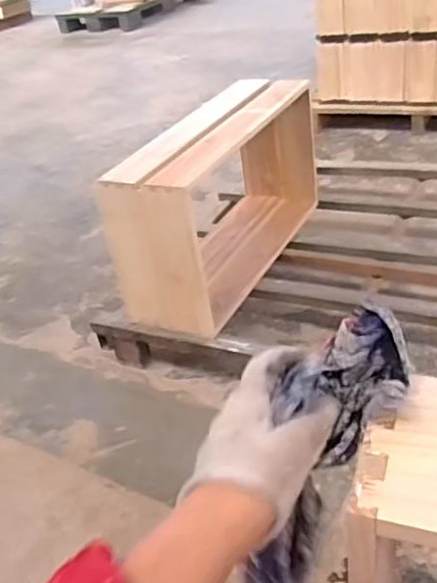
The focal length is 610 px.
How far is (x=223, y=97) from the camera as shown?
170.7 cm

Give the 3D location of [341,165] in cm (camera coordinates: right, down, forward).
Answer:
(44.5, -45.8, 220.3)

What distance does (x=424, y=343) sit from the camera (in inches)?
61.37

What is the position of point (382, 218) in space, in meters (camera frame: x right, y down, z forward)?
(0.503, -0.222, 1.863)

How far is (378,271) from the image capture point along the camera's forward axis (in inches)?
65.16

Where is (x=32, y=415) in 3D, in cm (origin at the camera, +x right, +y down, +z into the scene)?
(-45.0, 30.2, 148.4)

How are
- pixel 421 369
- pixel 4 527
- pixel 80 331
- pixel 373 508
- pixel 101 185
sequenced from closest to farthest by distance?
pixel 373 508 < pixel 4 527 < pixel 101 185 < pixel 421 369 < pixel 80 331

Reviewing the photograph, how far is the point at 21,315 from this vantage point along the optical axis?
6.485 feet

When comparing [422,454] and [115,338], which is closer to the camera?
[422,454]

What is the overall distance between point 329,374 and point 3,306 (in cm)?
183.9

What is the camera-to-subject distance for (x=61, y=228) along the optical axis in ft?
7.87

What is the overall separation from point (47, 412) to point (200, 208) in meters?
1.20

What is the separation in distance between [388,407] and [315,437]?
5.1cm

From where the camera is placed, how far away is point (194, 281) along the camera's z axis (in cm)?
133.2

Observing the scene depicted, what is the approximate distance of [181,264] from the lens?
1.32 metres

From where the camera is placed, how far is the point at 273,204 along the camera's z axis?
192.1 centimetres

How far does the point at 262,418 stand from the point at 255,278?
1.24 metres

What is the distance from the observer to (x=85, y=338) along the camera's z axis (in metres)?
1.71

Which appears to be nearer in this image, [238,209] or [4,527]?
[4,527]

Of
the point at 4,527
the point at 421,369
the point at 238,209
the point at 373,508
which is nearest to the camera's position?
the point at 373,508

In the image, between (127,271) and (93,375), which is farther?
(93,375)

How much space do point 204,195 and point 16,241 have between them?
0.77 metres

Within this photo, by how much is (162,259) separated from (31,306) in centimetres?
80.7
